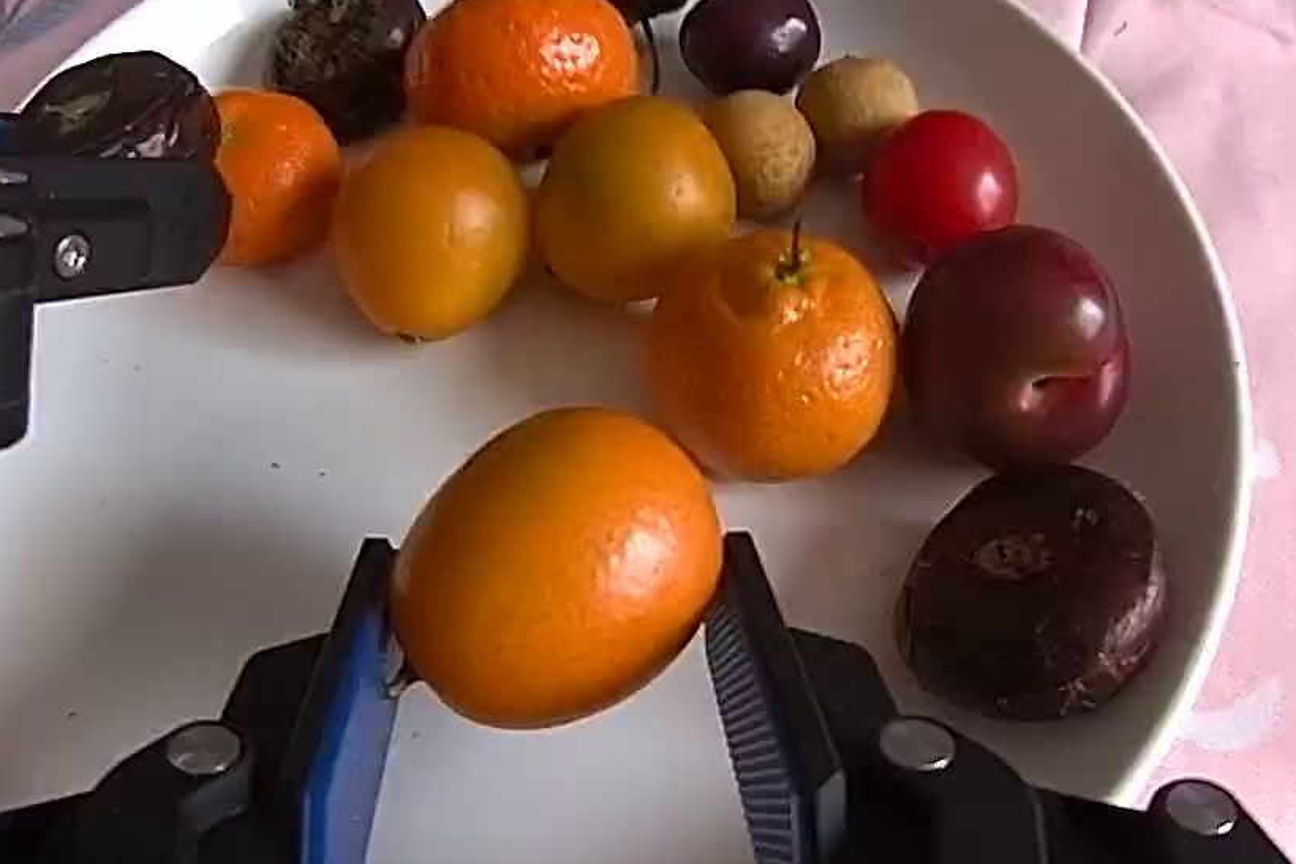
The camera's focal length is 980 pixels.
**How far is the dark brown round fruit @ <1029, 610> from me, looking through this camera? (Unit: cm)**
11.8 centimeters

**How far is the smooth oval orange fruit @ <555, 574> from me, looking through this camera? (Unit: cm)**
9.9 centimeters

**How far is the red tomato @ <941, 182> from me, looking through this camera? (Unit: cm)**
16.5 centimeters

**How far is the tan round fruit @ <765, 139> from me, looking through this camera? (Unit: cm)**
17.8 centimeters

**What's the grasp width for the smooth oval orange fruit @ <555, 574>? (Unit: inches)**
1.5 inches

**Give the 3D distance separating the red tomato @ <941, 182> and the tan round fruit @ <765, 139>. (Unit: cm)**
3.4 centimeters

